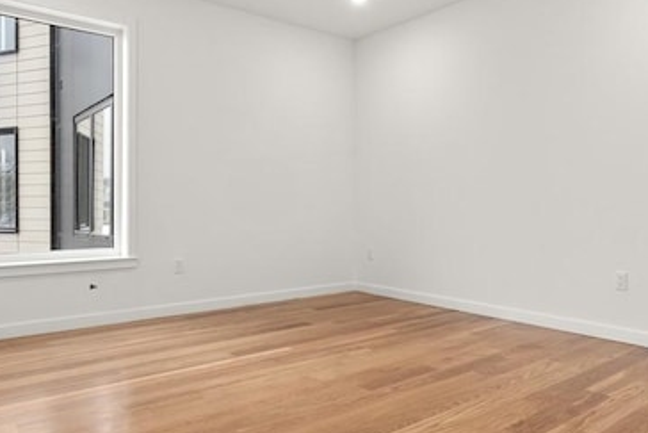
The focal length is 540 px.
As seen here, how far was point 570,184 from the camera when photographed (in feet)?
12.7

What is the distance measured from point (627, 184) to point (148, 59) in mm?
3706

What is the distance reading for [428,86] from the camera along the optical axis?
4.95 metres

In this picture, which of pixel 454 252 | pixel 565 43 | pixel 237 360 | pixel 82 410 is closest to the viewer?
pixel 82 410

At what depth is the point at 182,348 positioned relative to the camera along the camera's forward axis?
3.53 m

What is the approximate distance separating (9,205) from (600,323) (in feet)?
14.4

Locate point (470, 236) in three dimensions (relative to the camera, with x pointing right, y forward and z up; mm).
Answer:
(1259, 4613, -162)

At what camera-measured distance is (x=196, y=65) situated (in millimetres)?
4665

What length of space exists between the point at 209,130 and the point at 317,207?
1401 mm

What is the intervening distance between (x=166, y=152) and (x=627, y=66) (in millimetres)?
3506

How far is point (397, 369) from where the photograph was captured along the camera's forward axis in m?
3.05

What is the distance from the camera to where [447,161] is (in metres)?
4.80

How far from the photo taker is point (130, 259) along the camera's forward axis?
4322 mm

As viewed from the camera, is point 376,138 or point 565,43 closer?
point 565,43

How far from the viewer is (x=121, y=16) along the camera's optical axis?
4.23 metres

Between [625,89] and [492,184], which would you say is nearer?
[625,89]

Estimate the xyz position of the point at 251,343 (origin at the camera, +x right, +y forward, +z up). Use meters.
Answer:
(-0.48, 3.67, -0.84)

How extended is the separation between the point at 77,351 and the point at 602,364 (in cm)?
315

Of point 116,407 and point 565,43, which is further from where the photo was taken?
point 565,43

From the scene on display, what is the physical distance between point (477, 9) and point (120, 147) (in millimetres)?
3178

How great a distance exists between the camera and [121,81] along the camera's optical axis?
437 centimetres

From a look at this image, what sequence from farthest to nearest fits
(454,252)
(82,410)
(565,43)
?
(454,252)
(565,43)
(82,410)

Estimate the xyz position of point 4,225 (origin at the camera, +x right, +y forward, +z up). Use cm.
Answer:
(-237, 405, -6)
